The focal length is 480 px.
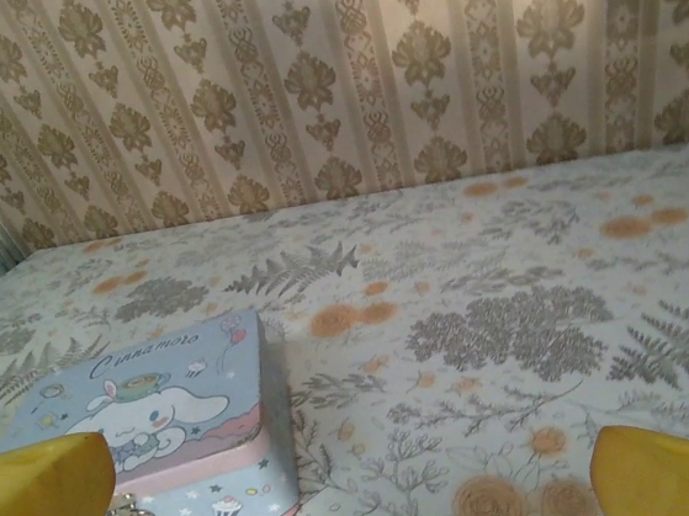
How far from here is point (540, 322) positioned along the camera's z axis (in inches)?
14.50

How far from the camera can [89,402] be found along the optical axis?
1.017ft

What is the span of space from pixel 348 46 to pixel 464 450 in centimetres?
47.5

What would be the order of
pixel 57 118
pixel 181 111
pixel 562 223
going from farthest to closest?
pixel 57 118
pixel 181 111
pixel 562 223

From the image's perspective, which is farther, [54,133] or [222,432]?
[54,133]

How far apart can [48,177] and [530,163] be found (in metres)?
0.737

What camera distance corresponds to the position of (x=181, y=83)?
2.120ft

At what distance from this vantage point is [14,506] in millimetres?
67

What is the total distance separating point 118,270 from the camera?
0.678 metres

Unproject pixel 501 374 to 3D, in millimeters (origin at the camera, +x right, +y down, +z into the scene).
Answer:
(110, 82, 335)

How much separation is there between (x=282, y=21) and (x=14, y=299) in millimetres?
542

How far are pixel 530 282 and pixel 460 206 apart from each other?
17.5 cm

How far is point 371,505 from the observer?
27.8 centimetres

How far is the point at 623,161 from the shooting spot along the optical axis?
21.73 inches

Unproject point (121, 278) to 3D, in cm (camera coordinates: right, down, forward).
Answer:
(-30.3, 2.9, 65.2)

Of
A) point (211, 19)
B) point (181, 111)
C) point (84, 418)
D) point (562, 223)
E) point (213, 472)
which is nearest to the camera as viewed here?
point (213, 472)

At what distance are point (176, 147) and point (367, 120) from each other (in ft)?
0.931

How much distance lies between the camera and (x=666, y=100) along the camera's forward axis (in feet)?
1.788

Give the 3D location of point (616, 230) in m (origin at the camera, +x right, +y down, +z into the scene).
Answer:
(0.252, -0.025, 0.442)

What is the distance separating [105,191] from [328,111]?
39.8cm

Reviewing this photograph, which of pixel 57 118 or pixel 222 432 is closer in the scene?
pixel 222 432

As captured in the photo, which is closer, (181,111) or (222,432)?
(222,432)

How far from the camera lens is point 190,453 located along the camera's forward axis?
0.250 meters
